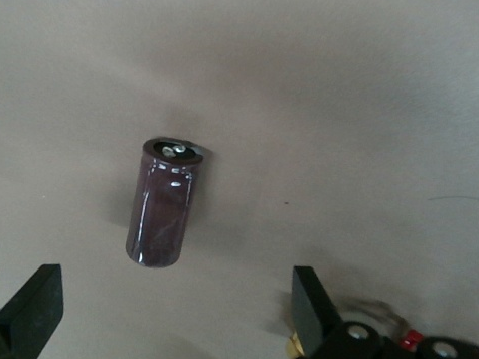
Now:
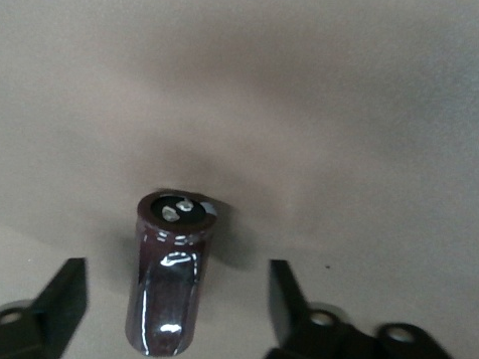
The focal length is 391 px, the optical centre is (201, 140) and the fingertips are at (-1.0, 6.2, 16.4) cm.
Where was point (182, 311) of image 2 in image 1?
[174, 229]
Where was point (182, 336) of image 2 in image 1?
[173, 250]
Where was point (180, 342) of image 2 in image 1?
[171, 255]
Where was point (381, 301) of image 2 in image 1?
[325, 230]
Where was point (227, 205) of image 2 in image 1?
[211, 151]
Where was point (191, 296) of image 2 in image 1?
[183, 217]
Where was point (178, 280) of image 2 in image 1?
[173, 203]
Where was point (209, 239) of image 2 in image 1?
[197, 173]
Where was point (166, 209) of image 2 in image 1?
[165, 148]
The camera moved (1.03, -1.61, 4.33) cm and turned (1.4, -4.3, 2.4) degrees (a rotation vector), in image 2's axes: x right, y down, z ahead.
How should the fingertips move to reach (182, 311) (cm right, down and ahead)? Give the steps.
Match in image 1: (174, 229)
Lens distortion: small
Without the rotation = (174, 229) rotated by (-1.4, 4.3, -2.4) degrees = (207, 239)
Shift in y = 239 - 311 = -72 px
Pixels from centre = 239 - 140 = 99 px
Depth = (focal length * move down - pixels from centre * move ahead) / shift = (391 * (-1.61) - 99 * 4.33) / (-72) = (-629.51 - 428.67) / (-72) = -1058.18 / (-72) = 14.7 cm
Right of the camera = (x - centre x) * depth / focal length = (182 - 201) * 14.7 / 391 = -0.7 cm
Down from the camera = (y - centre y) * depth / focal length = (311 - 140) * 14.7 / 391 = 6.4 cm
Offset = (right, down, depth) - fingertips = (-0.7, 6.4, 14.7) - (-1.0, 6.2, 16.4) = (0.3, 0.2, -1.7) cm
If I closed now, would that point be between the fingertips? yes
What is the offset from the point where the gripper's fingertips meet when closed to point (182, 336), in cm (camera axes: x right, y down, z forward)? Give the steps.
Match in image 1: (173, 250)
Lens distortion: small
Without the rotation = (173, 250) rotated by (-1.4, 4.3, -2.4) degrees = (207, 261)
Shift in y = 261 - 336 = -75 px
Pixels from centre = 261 - 140 = 121 px
Depth = (focal length * move down - pixels from centre * move ahead) / shift = (391 * (-1.61) - 121 * 4.33) / (-75) = (-629.51 - 523.93) / (-75) = -1153.44 / (-75) = 15.4 cm
Right of the camera = (x - centre x) * depth / focal length = (182 - 201) * 15.4 / 391 = -0.7 cm
Down from the camera = (y - centre y) * depth / focal length = (336 - 140) * 15.4 / 391 = 7.7 cm
Offset = (right, down, depth) - fingertips = (-0.7, 7.7, 15.4) - (-1.0, 6.2, 16.4) = (0.3, 1.5, -1.0) cm
If I closed now, would that point be between the fingertips? maybe
